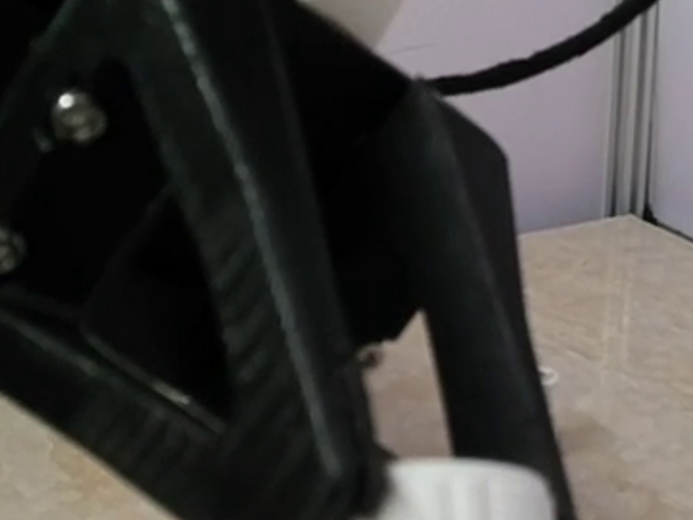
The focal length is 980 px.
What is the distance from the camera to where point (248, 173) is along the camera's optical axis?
102 mm

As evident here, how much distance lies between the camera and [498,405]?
0.401 feet

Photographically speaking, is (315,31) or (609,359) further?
(609,359)

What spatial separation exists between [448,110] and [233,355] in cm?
7.2

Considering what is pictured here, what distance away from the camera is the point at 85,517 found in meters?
0.53

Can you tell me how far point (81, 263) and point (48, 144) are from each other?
1.7cm

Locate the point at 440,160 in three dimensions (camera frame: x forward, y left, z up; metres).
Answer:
(0.147, -0.014, 0.015)

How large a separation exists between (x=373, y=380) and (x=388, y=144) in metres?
0.51

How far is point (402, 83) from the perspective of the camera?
15.6cm

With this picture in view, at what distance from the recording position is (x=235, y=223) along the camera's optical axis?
0.10 m

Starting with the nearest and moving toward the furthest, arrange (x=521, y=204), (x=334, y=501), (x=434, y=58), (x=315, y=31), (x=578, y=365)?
1. (x=334, y=501)
2. (x=315, y=31)
3. (x=578, y=365)
4. (x=434, y=58)
5. (x=521, y=204)

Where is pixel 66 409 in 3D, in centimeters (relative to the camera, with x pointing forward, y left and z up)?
(11.3, 3.3, -1.8)

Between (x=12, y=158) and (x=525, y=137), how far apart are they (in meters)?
0.86

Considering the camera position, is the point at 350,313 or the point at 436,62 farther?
the point at 436,62

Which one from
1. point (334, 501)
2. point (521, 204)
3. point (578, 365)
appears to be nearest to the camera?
point (334, 501)

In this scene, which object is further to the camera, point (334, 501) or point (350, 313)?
point (350, 313)

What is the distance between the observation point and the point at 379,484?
0.293 feet

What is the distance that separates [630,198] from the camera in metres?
1.00

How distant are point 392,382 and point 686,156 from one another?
17.58 inches

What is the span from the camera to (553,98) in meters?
0.95

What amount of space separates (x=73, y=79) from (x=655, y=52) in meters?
0.91

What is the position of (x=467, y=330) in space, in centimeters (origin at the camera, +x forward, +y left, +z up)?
(13.1, -1.6, -1.0)

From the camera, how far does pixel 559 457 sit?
11.7 cm
